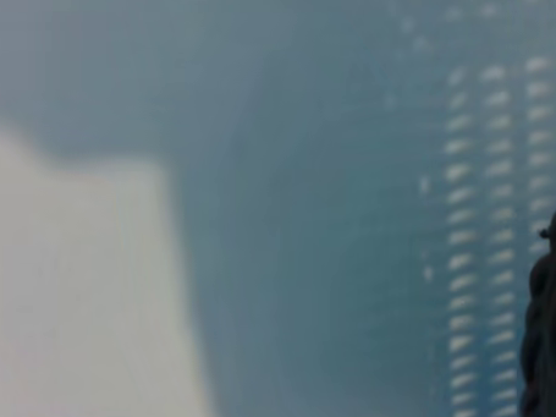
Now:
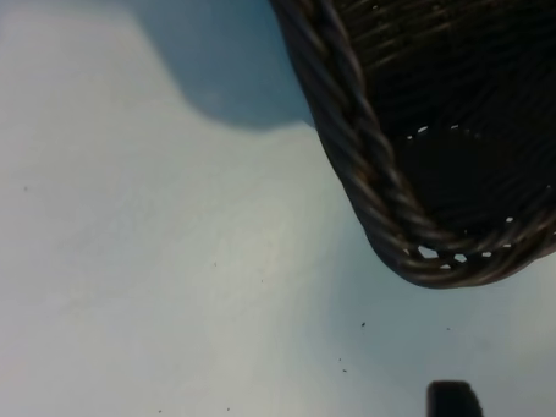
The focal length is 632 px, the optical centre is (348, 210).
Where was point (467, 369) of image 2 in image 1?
out of view
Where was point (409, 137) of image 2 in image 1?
out of view
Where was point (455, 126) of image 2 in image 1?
out of view
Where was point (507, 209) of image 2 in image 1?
out of view
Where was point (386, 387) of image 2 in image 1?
out of view
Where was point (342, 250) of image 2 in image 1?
out of view
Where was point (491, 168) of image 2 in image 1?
out of view
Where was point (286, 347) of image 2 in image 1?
out of view
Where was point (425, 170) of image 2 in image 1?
out of view
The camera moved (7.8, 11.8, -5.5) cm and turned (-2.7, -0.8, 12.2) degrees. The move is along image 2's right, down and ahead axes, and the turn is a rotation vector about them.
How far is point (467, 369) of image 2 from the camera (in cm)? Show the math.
Match in image 1: out of view, so can't triangulate
Depth by eye: about 28.5 cm
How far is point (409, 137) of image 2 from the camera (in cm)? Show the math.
Match in image 1: out of view, so can't triangulate
Depth by eye: about 22.4 cm
